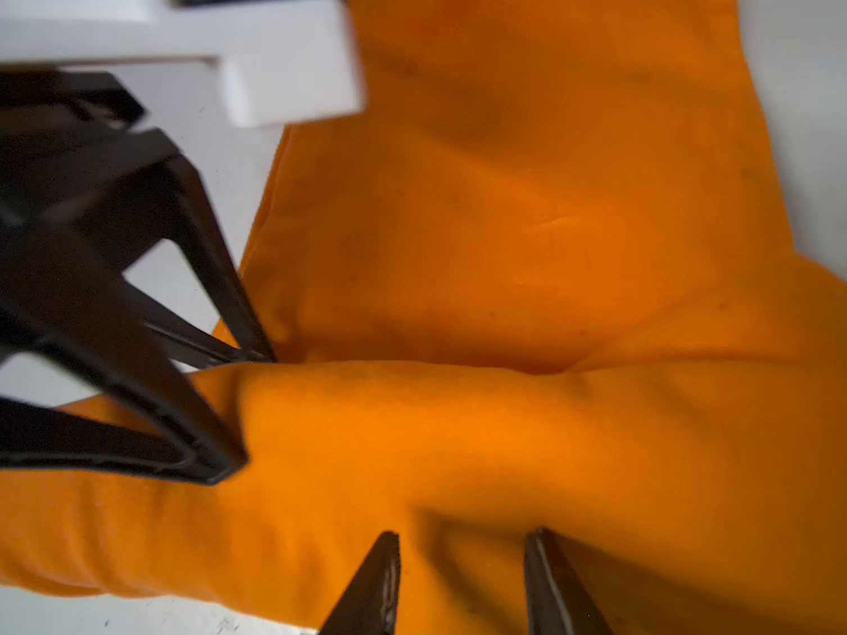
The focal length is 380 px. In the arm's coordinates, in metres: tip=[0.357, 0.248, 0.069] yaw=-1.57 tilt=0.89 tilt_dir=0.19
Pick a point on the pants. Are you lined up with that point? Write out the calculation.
Pants: at (462, 583)
Spot straight below the gripper: (467, 546)
Gap right in the picture ≈ -0.002 m
Gap up in the picture ≈ -0.009 m
Picture right, in the arm's axes = (cos(yaw), sin(yaw)) = (cos(-1.57), sin(-1.57)) = (0.001, -1.000)
Picture up, in the arm's axes = (-sin(yaw), cos(yaw)) = (1.000, 0.001)
Move = gap right × picture right + gap up × picture up = -0.002 × (0.001, -1.000) + (-0.009) × (1.000, 0.001) = (-0.009, 0.002) m
Goal = tip + move = (0.357, 0.248) + (-0.009, 0.002) = (0.348, 0.250) m
Distance to move = √((-0.009)² + 0.002²) = 0.009 m
Lined up (within 0.02 m)? 0.009 < 0.02, so yes
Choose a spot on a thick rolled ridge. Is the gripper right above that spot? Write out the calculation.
Thick rolled ridge: at (502, 432)
Spot straight below the gripper: (467, 546)
Gap right in the picture ≈ 0.011 m
Gap up in the picture ≈ 0.026 m
Picture right, in the arm's axes = (cos(yaw), sin(yaw)) = (cos(-1.57), sin(-1.57)) = (0.001, -1.000)
Picture up, in the arm's axes = (-sin(yaw), cos(yaw)) = (1.000, 0.001)
Move = gap right × picture right + gap up × picture up = 0.011 × (0.001, -1.000) + 0.026 × (1.000, 0.001) = (0.026, -0.011) m
Goal = tip + move = (0.357, 0.248) + (0.026, -0.011) = (0.383, 0.237) m
Distance to move = √(0.026² + (-0.011)²) = 0.028 m
Lined up (within 0.02 m)? 0.028 ≥ 0.02, so no
